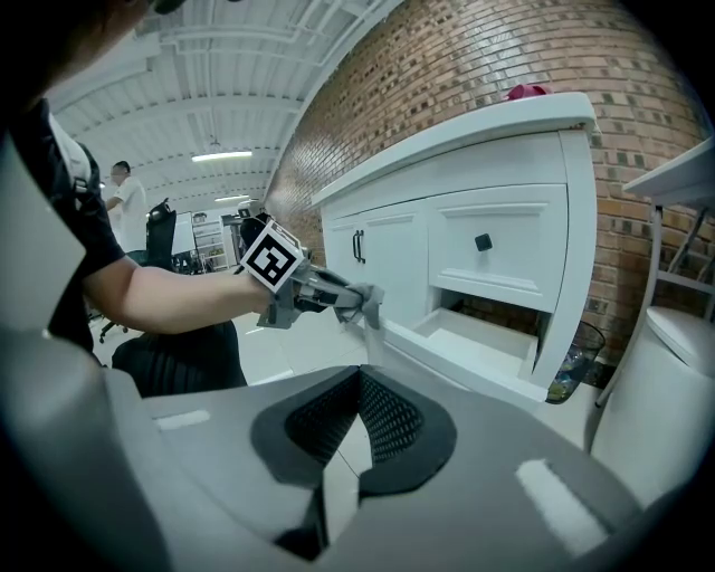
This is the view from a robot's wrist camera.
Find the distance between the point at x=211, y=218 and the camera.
467.3 cm
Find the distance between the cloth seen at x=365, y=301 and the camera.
29.5 cm
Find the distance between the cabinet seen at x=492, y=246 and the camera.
27.3 cm
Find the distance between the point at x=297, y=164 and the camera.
236.1 cm
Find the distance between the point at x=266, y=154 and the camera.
338.2 cm
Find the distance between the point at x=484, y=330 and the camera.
35.0 cm
